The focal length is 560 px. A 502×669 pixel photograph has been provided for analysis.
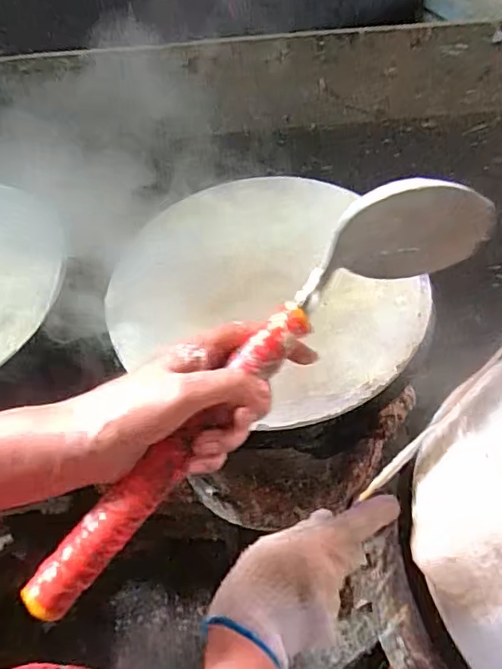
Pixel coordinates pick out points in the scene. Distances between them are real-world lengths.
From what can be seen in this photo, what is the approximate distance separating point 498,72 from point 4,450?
94.5 cm

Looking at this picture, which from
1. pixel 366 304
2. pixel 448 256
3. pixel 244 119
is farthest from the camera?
pixel 244 119

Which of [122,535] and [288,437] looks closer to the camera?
[122,535]

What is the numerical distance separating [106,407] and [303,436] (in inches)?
12.84

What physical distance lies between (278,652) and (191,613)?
959 mm

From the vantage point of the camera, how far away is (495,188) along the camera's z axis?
1.118m

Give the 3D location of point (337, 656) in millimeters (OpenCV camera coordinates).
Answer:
(134, 499, 877)

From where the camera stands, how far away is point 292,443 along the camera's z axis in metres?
0.596

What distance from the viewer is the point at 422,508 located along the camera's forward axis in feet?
1.710

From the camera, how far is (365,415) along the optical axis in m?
0.598

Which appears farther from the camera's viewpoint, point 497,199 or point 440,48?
point 497,199

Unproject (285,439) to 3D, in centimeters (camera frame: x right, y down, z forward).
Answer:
(3.6, 11.0, 58.8)

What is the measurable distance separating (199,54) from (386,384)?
0.584 m

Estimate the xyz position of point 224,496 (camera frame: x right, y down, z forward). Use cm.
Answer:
(-3.8, 23.6, 81.9)

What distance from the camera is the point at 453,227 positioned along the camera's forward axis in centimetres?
35.4

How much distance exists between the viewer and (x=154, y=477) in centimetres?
33.3

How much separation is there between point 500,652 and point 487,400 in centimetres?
22.7

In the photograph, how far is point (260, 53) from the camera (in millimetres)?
848

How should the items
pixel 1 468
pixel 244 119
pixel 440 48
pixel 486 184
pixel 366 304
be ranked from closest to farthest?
1. pixel 1 468
2. pixel 366 304
3. pixel 440 48
4. pixel 244 119
5. pixel 486 184

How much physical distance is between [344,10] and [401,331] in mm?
941

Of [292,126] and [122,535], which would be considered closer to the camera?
[122,535]

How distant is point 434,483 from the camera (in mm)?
529

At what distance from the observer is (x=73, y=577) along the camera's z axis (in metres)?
0.321
